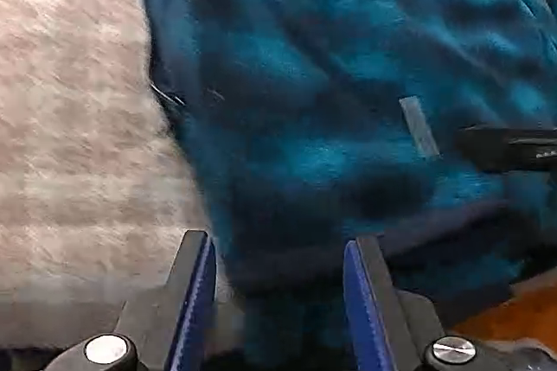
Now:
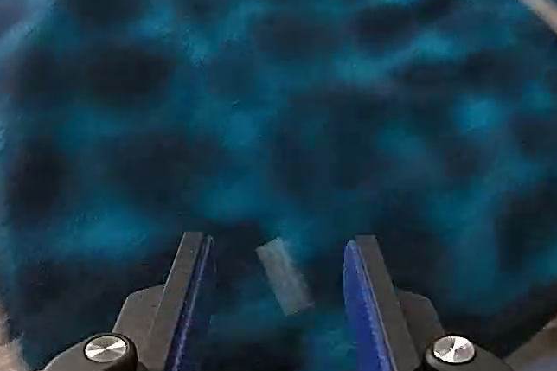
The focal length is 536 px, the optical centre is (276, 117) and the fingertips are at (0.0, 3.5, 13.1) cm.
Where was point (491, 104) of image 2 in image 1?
[539, 97]
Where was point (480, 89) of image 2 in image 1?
[531, 84]
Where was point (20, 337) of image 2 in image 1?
[183, 131]
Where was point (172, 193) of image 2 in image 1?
[323, 54]
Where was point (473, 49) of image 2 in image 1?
[529, 53]
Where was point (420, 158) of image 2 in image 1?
[488, 111]
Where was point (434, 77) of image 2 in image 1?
[498, 62]
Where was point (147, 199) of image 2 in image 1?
[305, 51]
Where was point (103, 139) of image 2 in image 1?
out of view
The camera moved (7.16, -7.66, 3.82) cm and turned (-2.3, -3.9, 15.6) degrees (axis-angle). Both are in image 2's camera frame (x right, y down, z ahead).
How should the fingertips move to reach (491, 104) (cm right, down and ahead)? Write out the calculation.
Same point in image 1: (539, 97)
Lens distortion: too large to triangulate
Depth by eye ≈ 30.7 cm
Right of the camera ≈ 13.1 cm
Down from the camera ≈ -0.8 cm
From the fingertips = (right, down, depth) - fingertips = (13.1, -0.8, 30.7) - (0.0, 3.5, 13.1) = (13.1, -4.3, 17.6) cm
Would the fingertips close on that exact spot? no
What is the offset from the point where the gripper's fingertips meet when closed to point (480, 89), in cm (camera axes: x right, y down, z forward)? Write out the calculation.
Same point in image 1: (531, 84)
Lens distortion: too large to triangulate
Depth by eye ≈ 31.3 cm
Right of the camera ≈ 12.6 cm
Down from the camera ≈ -1.7 cm
From the fingertips = (right, down, depth) - fingertips = (12.6, -1.7, 31.3) - (0.0, 3.5, 13.1) = (12.6, -5.2, 18.2) cm
Would the fingertips close on that exact spot? no
